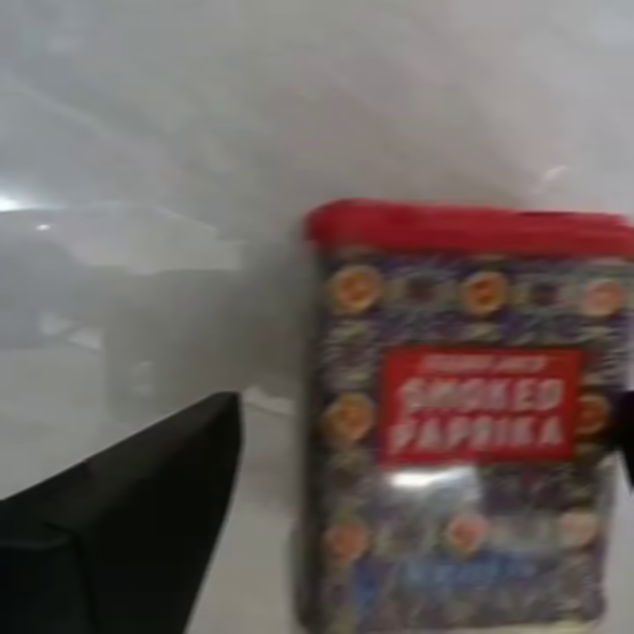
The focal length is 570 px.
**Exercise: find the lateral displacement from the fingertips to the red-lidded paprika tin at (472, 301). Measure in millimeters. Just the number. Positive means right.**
5

